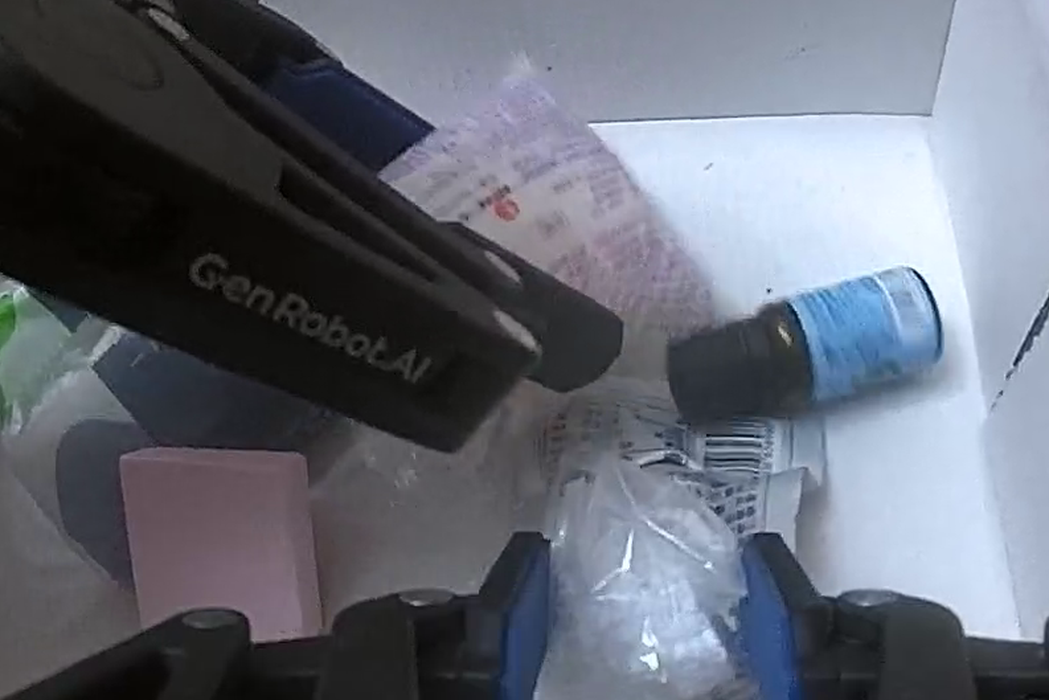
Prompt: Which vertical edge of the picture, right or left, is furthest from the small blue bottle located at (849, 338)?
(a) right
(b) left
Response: b

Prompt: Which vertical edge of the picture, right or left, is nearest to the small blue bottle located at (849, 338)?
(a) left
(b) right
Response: b

